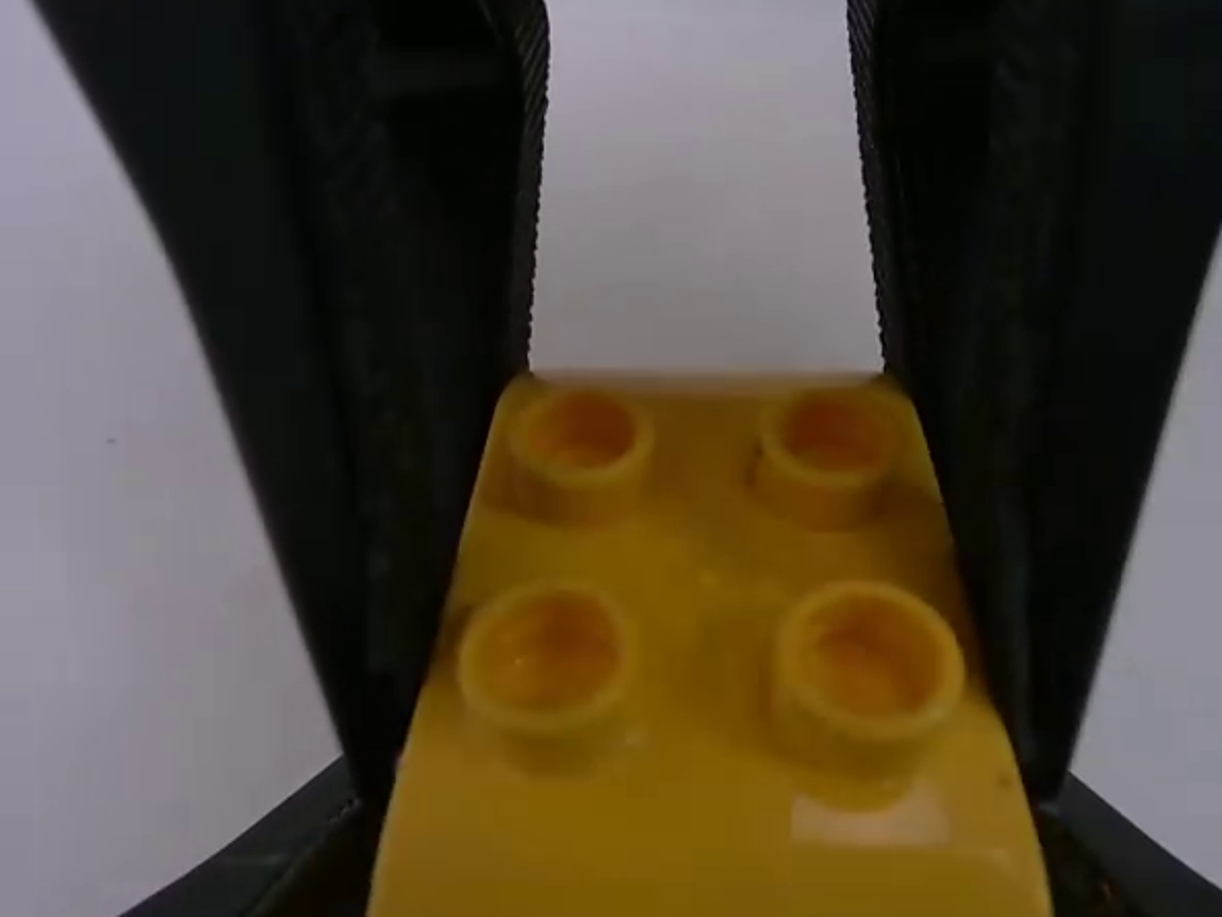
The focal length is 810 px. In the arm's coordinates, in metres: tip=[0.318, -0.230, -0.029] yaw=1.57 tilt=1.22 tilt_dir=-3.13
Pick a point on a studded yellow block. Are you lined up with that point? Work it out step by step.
Studded yellow block: at (701, 580)
Spot straight below the gripper: (681, 753)
Error right in the image ~ 0.003 m
Error up in the image ~ -0.012 m (measured in the arm's xy plane; from this camera angle, the point appears above the landing spot)
Image right, in the arm's axes = (cos(yaw), sin(yaw)) = (cos(1.57), sin(1.57)) = (0.001, 1.000)
Image up, in the arm's axes = (-sin(yaw), cos(yaw)) = (-1.000, 0.001)
Move = error right * image right + error up * image up = 0.003 * (0.001, 1.000) + (-0.012) * (-1.000, 0.001) = (0.012, 0.003) m
Target = tip + move = (0.318, -0.230) + (0.012, 0.003) = (0.330, -0.227) m
Length of the move = sqrt(0.012**2 + 0.003**2) = 0.012 m
Lined up (within 0.02 m)? 0.012 < 0.02, so yes
